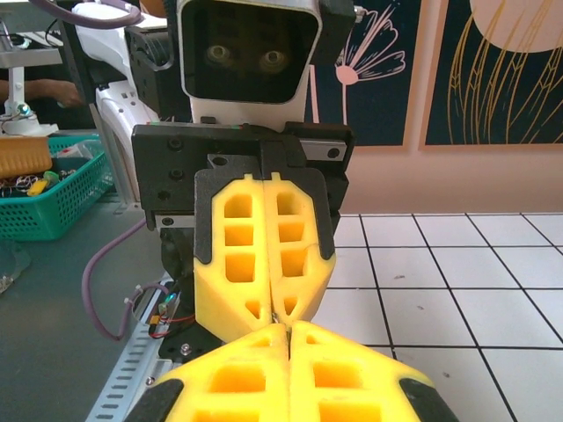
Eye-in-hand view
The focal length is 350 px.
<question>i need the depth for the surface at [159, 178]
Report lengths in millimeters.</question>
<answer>152 mm</answer>
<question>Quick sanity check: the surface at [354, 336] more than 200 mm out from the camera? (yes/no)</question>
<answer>yes</answer>
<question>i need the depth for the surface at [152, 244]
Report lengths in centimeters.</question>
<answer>61.8 cm</answer>
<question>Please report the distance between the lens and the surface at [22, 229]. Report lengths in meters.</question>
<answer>0.612 m</answer>
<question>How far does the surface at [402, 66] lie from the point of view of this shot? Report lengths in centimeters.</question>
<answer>60.8 cm</answer>
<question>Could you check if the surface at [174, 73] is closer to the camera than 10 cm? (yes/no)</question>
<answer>no</answer>
